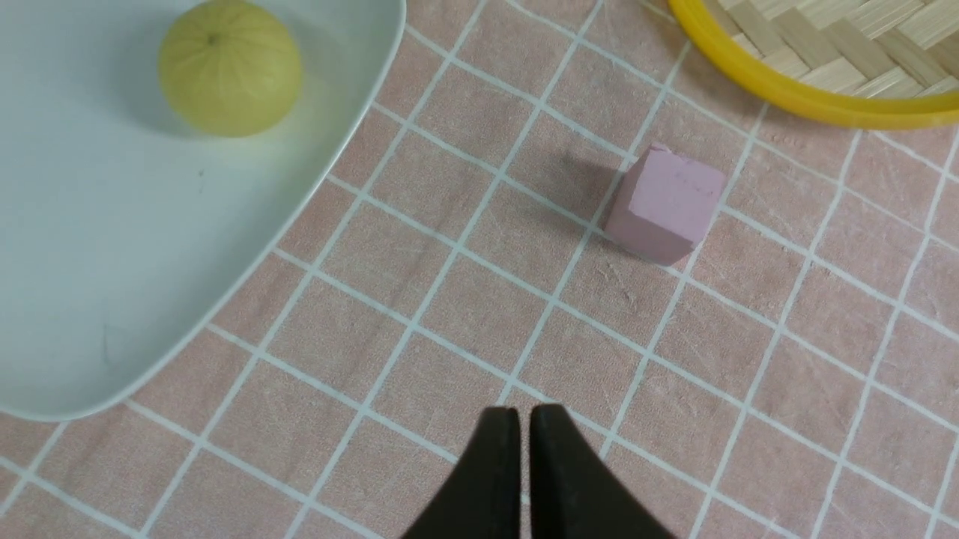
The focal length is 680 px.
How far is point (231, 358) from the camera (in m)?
0.282
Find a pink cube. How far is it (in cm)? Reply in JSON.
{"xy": [667, 199], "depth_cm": 28.5}
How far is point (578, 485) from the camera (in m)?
0.087
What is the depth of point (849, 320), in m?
0.320
